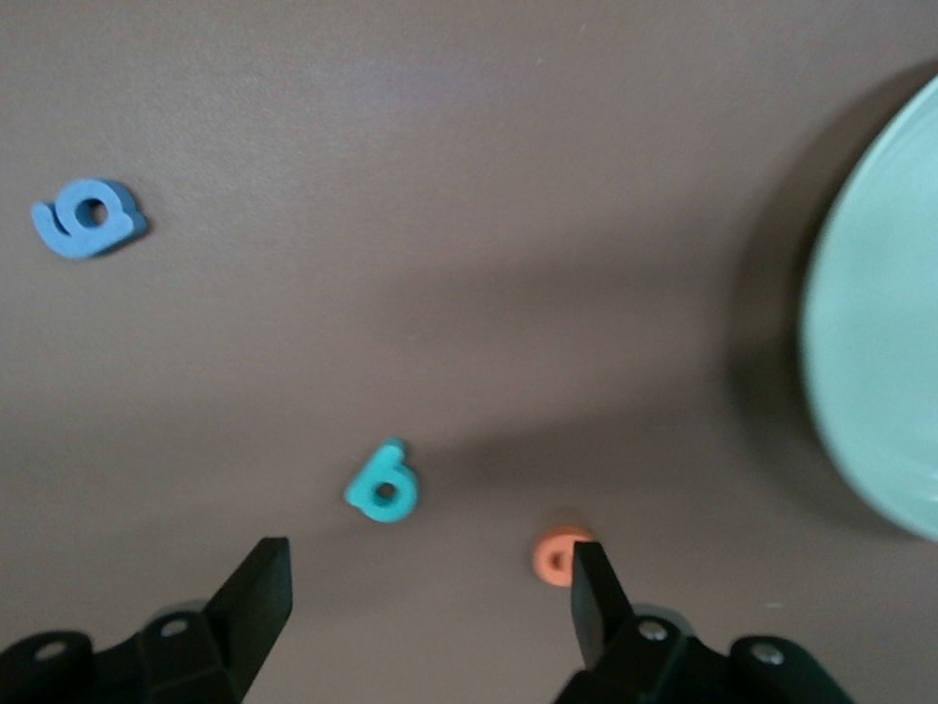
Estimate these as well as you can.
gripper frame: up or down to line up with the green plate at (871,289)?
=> The gripper should go up.
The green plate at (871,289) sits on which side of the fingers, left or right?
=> Right, that's it.
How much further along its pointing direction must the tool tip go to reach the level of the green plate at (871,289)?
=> Approximately 59 mm.
